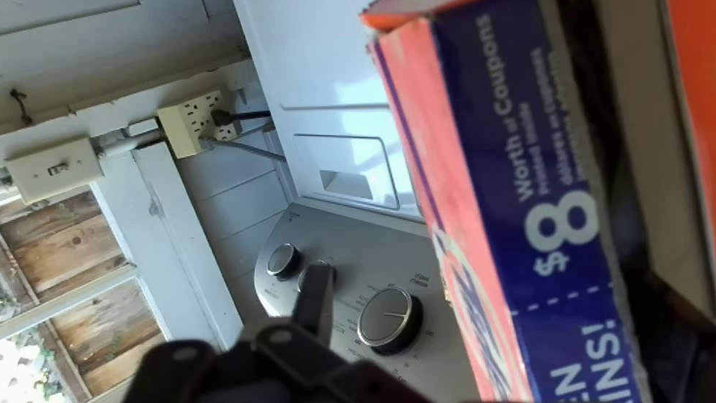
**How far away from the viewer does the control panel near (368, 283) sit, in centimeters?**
About 59.4cm.

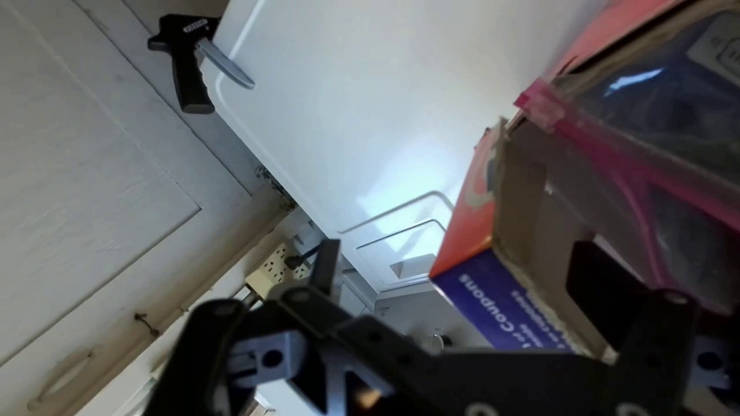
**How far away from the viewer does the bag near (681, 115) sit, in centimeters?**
About 15.3cm.

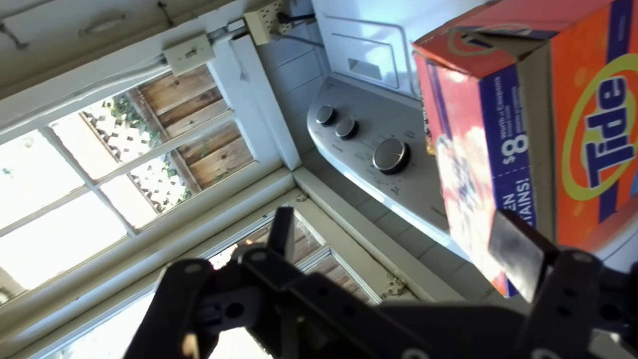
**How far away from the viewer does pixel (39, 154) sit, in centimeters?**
About 104.1cm.

